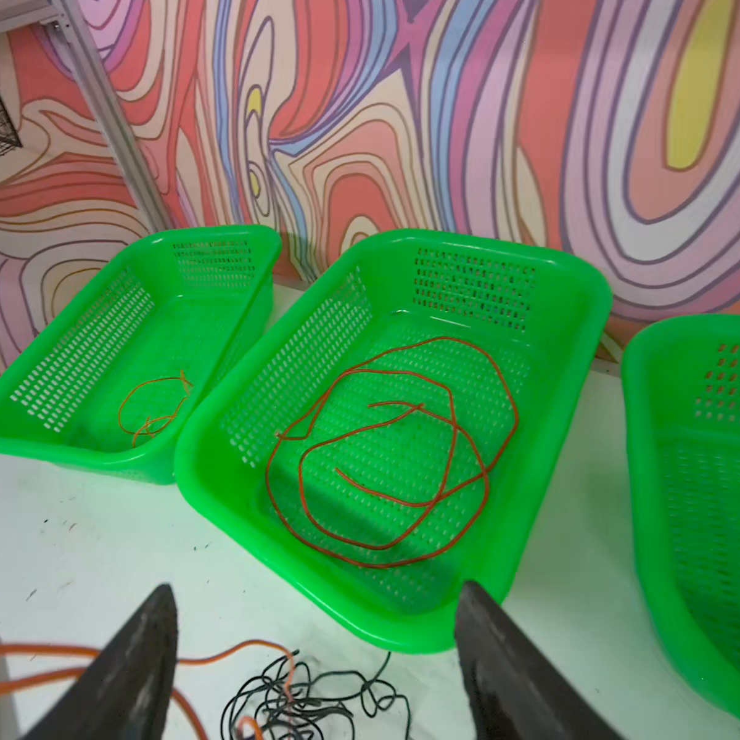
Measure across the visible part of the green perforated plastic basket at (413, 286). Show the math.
True size ≈ 27.1 cm
Opposite edges: (238, 363), (549, 477)
Size in pixels = √((549 − 238)² + (477 − 363)²) = 331 px
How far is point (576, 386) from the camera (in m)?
0.313
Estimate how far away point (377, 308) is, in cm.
53.7
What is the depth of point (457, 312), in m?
0.506
